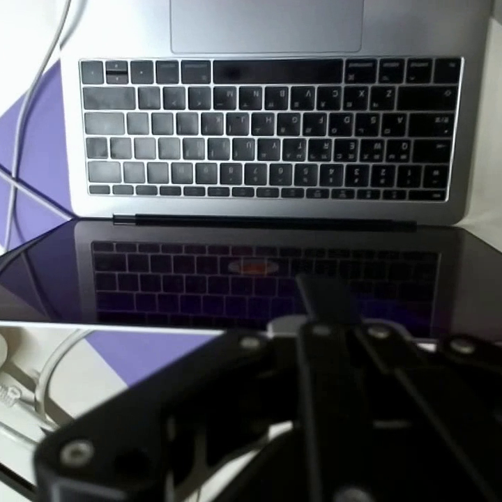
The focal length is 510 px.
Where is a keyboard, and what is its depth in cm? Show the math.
Position in the image: (229, 127)
Opposite edges: (84, 132), (454, 129)
Size in the image = sqrt((454 - 84)**2 + (132 - 129)**2) = 370 px
Real size ~ 27.5 cm
Depth = focal length * real size / size in the image = 510 * 27.5 / 370 = 37.9 cm
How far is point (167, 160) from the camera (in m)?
0.392
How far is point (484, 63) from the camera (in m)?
0.365
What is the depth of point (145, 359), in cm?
45.5
